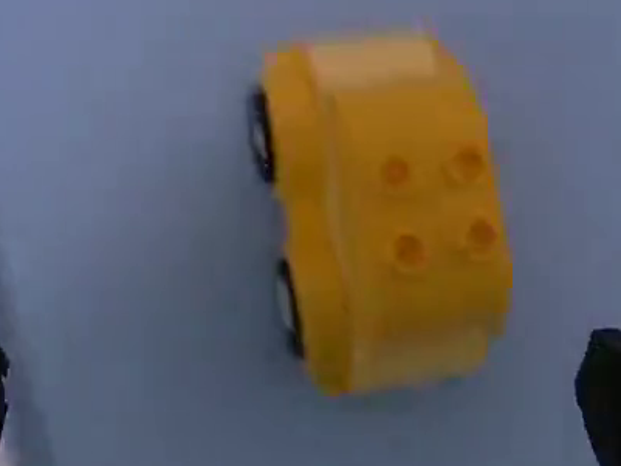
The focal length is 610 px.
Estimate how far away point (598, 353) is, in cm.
9.0
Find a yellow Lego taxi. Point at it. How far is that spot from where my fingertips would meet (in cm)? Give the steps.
Where the fingertips would meet: at (295, 369), depth ≈ 9.5 cm
Yellow Lego taxi: at (370, 143), depth ≈ 12.7 cm
Ahead = object depth − fingertip depth = 12.7 − 9.5 = 3.2 cm
Right of the fingertips ≈ 1.6 cm
Down from the fingertips ≈ -3.6 cm
Total distance = √(ahead² + right² + down²) = √(3.2² + 1.6² + (-3.6)²) = 5.1 cm
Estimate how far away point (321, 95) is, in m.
0.136
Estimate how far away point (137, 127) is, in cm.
17.6
